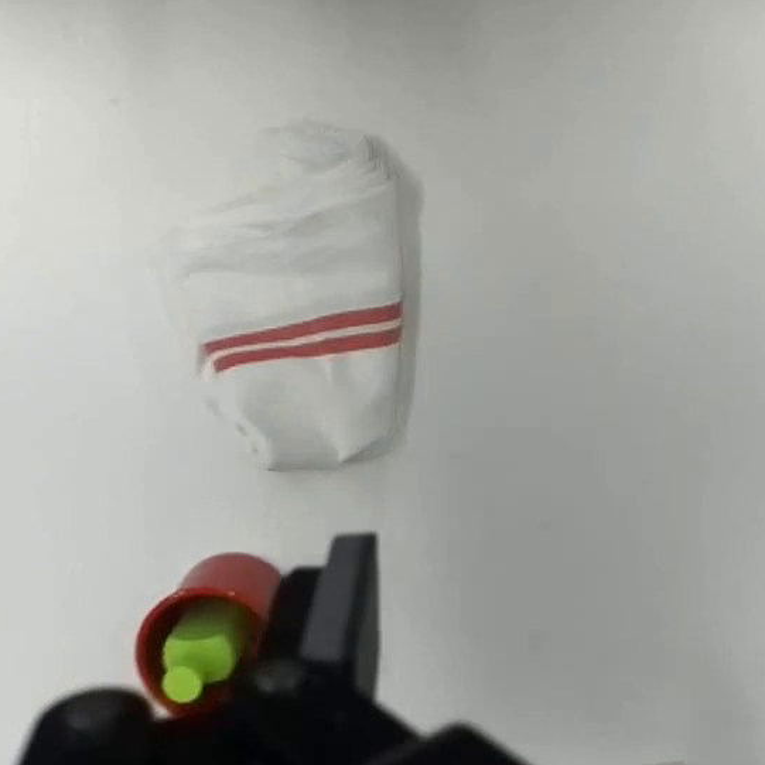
Give your best guess for how wide the towel near 314,263 is. (in cm)

15.0

Depth to the towel near 314,263, please. (in cm)

61.7

